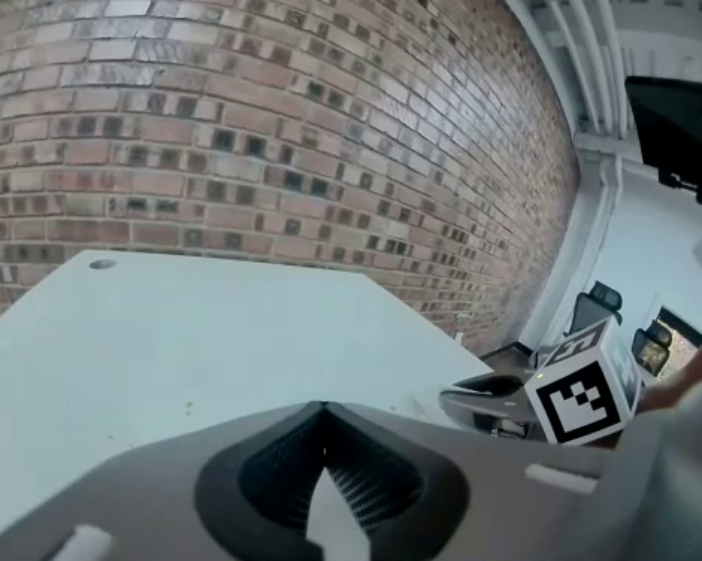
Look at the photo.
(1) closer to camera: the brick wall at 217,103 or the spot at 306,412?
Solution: The nearer one is the spot at 306,412.
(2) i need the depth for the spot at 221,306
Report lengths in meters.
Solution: Looks like 0.326 m.
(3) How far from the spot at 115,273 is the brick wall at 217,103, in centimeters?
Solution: It's about 42.5 cm.
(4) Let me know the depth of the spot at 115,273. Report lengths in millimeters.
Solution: Close to 286 mm.
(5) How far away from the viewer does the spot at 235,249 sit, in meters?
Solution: That's 0.537 m.
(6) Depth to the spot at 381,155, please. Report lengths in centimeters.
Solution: Roughly 65.0 cm from the viewpoint.
